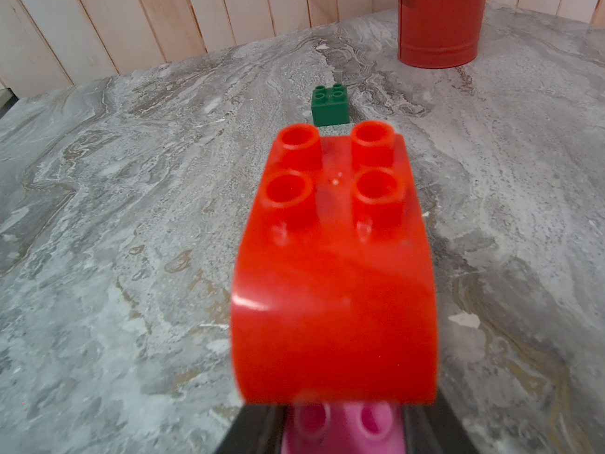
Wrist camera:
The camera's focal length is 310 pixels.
> Before I pick it up, is the dark green brick @ (331, 105) wider than 0.5 inches?
Yes
> Tell me the distance between the dark green brick @ (331, 105) and the pink brick @ (342, 438). Report lengths in inches. Round it. Leave out the unit.
9
> As seen in the photo, which lies farther from the camera: the pink brick @ (342, 438) or the dark green brick @ (331, 105)?
dark green brick
